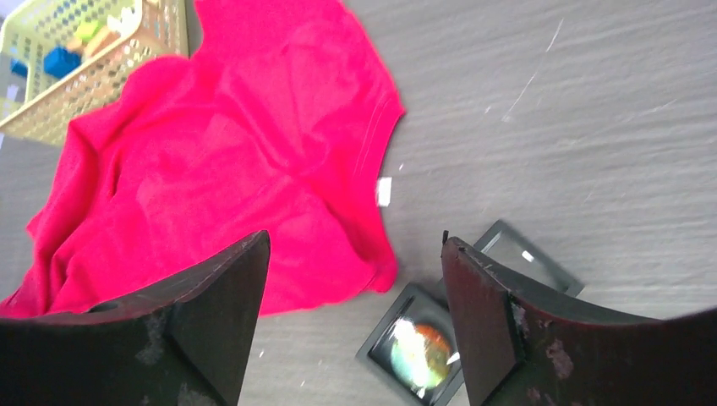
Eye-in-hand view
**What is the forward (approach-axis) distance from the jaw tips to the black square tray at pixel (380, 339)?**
1.5 cm

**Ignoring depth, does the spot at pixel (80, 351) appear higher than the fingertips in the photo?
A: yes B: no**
B

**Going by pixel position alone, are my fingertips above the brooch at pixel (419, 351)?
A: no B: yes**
B

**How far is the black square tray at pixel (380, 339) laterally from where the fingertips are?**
1.8 cm right

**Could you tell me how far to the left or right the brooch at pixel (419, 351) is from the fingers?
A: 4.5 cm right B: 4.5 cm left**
A

